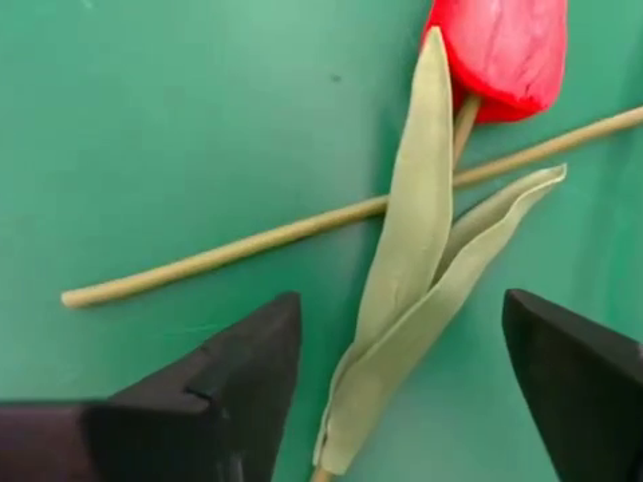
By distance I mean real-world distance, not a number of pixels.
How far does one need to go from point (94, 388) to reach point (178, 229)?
44 millimetres

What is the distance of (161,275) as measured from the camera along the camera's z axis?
0.366 ft

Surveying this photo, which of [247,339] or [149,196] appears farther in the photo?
[149,196]

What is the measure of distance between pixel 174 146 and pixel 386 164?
5.6cm

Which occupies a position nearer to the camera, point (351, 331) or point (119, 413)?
point (119, 413)

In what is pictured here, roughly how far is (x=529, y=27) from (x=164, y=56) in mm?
92

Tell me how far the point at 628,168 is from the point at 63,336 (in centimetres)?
16.5

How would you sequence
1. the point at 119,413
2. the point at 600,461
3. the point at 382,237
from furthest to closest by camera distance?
the point at 382,237, the point at 600,461, the point at 119,413

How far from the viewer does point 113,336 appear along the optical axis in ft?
0.366

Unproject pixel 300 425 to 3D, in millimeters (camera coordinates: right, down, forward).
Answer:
(-5, 49, 116)

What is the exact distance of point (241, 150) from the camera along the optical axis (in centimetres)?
11.6

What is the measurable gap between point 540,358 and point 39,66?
134 mm

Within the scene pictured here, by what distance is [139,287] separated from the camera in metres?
0.111

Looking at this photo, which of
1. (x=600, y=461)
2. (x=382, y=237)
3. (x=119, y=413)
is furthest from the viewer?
(x=382, y=237)

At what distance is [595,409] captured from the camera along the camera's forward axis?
0.222ft

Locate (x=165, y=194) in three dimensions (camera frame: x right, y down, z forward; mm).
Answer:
(-39, -12, 114)

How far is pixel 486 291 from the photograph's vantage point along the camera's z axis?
12.2 cm

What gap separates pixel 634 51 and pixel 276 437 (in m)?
0.152

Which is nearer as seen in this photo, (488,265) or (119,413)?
(119,413)

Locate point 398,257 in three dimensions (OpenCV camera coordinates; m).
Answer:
(0.019, 0.004, 0.106)

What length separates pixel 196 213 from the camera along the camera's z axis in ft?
0.375

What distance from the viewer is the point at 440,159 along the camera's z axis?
10.1 cm

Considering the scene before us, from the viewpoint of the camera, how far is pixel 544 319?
0.082 metres
